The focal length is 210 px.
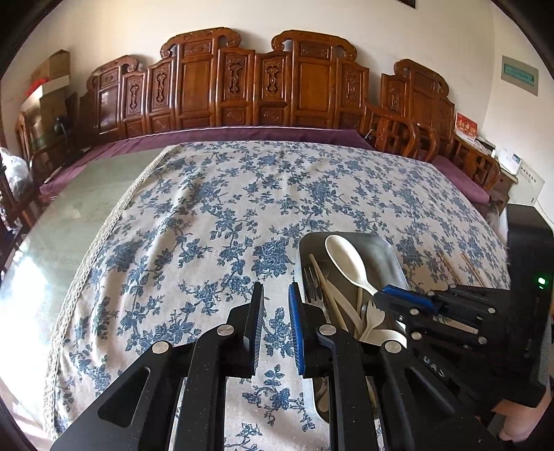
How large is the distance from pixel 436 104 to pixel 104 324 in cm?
193.6

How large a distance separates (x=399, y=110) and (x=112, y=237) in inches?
63.09

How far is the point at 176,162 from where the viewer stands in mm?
479

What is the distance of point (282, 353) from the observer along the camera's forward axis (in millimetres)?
199

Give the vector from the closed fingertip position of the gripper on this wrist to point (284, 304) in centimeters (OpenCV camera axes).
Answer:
(0.9, 4.6, 11.2)

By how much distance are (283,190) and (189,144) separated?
384mm

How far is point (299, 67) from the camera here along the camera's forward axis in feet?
3.148

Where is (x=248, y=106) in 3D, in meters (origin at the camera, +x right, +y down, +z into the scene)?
(-0.165, -0.760, 1.080)

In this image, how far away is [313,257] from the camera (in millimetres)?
249

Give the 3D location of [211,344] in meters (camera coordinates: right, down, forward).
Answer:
(-0.025, 0.041, 0.071)

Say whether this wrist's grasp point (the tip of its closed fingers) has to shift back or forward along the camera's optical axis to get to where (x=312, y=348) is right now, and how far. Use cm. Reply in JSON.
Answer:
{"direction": "back", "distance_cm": 5.8}

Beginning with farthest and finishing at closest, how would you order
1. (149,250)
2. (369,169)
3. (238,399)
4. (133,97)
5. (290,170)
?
(133,97) > (369,169) > (290,170) > (149,250) > (238,399)

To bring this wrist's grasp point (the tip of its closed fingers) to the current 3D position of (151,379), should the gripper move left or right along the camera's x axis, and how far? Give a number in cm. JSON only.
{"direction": "left", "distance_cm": 4.1}

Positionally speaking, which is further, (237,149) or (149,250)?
(237,149)

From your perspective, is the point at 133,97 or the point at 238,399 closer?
the point at 238,399

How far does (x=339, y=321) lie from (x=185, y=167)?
0.479 meters

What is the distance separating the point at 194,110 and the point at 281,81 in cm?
55.2

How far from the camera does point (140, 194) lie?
390mm

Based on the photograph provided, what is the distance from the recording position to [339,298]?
8.77 inches

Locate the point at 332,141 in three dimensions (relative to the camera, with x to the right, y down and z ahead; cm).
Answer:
(28.2, -47.7, 97.7)

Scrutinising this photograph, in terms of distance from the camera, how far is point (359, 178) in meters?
0.480

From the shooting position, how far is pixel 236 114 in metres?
1.103

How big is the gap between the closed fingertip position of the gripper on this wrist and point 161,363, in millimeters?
84

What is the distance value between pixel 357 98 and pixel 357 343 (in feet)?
4.630

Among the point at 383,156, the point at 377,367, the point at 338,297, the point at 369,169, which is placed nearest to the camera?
the point at 377,367

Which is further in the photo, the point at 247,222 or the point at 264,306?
the point at 247,222

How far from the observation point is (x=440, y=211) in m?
0.418
